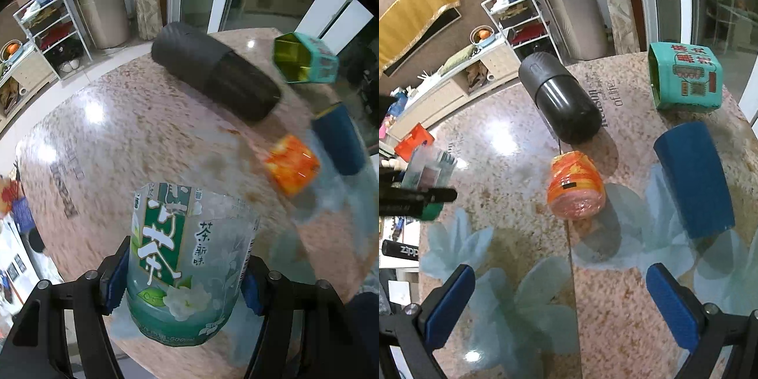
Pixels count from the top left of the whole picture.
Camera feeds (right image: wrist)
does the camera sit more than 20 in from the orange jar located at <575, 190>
no
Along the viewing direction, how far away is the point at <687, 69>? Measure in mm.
184 mm
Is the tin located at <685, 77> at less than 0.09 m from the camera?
no
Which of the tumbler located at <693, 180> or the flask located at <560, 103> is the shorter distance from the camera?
the tumbler
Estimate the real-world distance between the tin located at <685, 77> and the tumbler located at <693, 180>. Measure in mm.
130 mm
